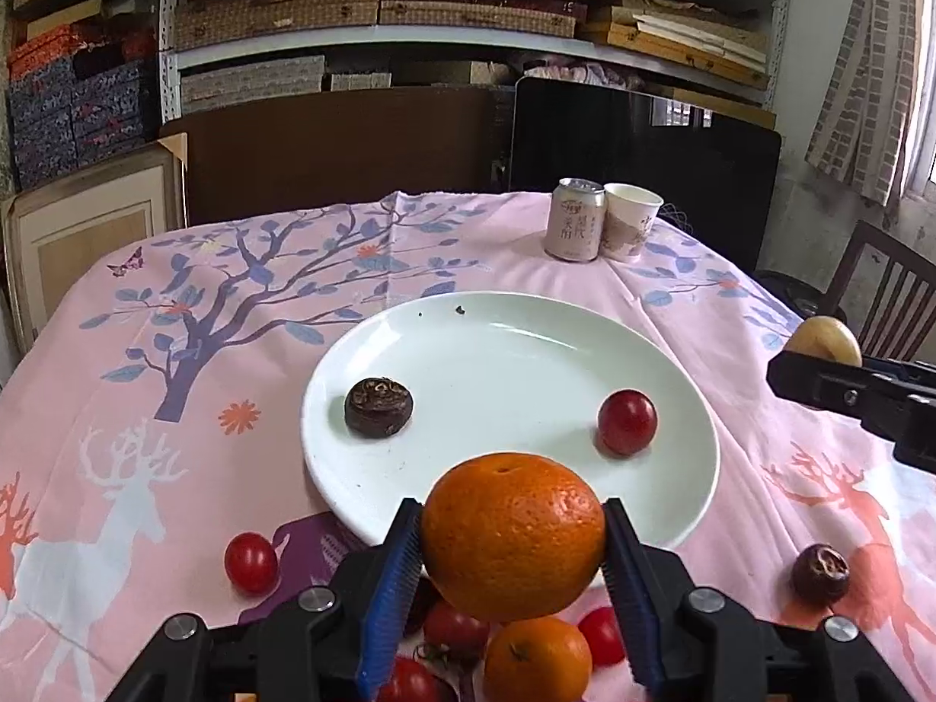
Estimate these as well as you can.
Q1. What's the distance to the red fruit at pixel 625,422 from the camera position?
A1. 280 millimetres

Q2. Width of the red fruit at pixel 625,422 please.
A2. 39 millimetres

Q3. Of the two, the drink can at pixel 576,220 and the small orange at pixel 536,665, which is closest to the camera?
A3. the small orange

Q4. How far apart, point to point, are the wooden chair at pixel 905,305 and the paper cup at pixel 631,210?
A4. 674 millimetres

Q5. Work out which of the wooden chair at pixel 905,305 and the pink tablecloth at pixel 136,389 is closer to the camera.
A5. the pink tablecloth

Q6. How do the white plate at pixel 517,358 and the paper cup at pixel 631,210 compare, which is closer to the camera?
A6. the white plate

